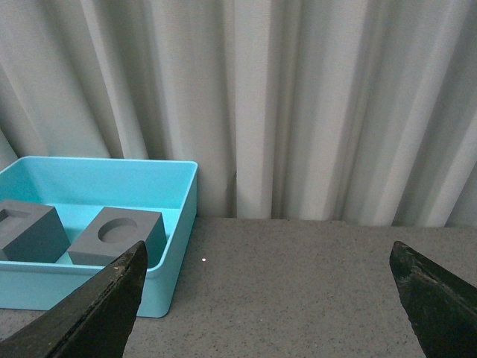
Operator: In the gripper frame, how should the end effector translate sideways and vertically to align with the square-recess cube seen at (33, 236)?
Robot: Move the gripper 29.1 cm to the left and 19.7 cm down.
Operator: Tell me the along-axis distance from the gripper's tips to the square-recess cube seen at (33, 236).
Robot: The square-recess cube seen at (33, 236): 23.5 cm.
